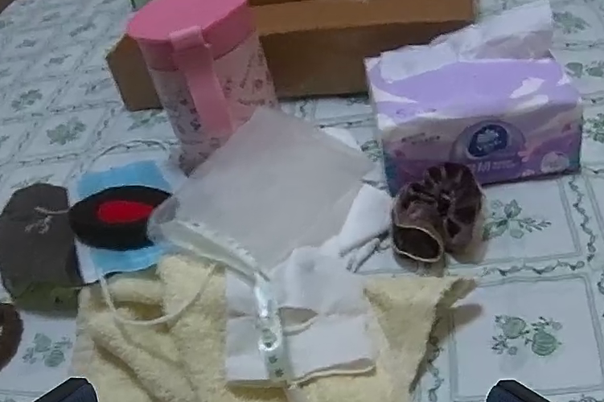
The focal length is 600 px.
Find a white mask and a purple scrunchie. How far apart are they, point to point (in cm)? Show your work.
White mask: at (293, 328), depth ≈ 30.7 cm
Purple scrunchie: at (437, 211), depth ≈ 34.4 cm
Offset in the image plane ≈ 10.4 cm
Depth offset = 34.4 - 30.7 = 3.7 cm
Distance = sqrt(offset in the image plane^2 + depth offset^2) = sqrt(10.4^2 + 3.7^2) = 11.0 cm
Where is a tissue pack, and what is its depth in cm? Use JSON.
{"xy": [478, 112], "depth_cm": 35.2}
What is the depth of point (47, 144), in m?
0.567
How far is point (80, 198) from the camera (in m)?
0.446
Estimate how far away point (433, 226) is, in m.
0.334
